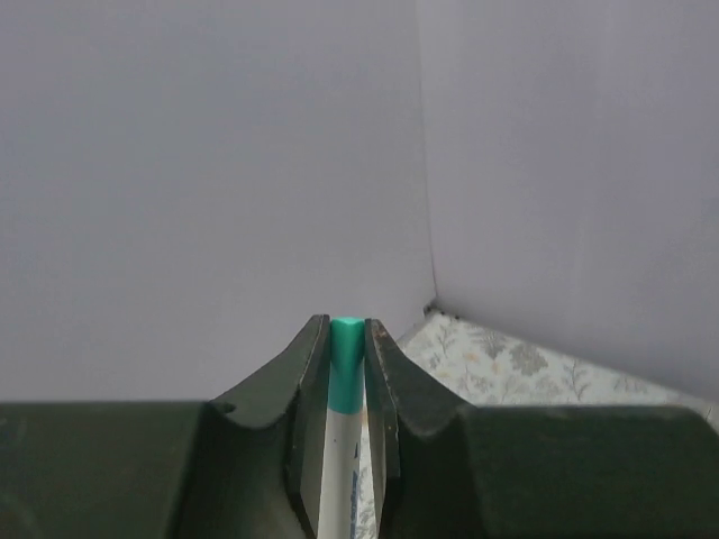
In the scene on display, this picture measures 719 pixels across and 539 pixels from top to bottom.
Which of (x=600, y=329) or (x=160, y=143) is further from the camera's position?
(x=600, y=329)

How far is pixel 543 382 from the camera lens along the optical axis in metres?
0.62

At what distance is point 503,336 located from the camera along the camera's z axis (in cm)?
71.0

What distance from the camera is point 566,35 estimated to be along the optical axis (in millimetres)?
504

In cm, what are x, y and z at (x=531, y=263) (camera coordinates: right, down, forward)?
(27.8, -1.6, 67.4)

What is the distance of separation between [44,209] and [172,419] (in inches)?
15.27

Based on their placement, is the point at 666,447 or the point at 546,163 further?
the point at 546,163

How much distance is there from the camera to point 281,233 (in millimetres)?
532

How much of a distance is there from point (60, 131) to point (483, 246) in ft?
1.93

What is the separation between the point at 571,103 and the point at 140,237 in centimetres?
51.3

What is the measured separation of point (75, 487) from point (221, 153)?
0.45 meters

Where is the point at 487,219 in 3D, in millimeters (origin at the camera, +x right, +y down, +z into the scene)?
(214, -84, 690)

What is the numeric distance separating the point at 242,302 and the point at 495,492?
1.649ft

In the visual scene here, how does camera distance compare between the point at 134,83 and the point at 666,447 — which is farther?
the point at 134,83

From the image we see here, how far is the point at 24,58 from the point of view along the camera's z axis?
1.026 ft

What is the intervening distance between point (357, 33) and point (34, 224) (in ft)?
1.36

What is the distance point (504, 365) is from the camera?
65.6cm

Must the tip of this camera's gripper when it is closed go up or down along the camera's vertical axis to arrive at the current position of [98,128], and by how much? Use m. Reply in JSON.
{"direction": "up", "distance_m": 0.137}

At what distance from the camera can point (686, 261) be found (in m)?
0.53

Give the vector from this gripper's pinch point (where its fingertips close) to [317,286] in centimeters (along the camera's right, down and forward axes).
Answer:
(-4.4, 0.0, 45.5)

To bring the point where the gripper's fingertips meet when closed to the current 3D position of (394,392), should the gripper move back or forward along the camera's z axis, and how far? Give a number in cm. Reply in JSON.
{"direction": "back", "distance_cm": 6.6}

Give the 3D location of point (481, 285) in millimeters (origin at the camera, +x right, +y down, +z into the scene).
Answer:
(225, 21, 759)

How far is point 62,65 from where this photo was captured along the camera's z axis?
1.084ft

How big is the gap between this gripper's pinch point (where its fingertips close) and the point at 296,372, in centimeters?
5.6

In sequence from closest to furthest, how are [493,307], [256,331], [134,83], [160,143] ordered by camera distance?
[134,83], [160,143], [256,331], [493,307]

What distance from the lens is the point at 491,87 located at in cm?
58.7

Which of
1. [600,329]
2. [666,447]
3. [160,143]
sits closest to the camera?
[666,447]
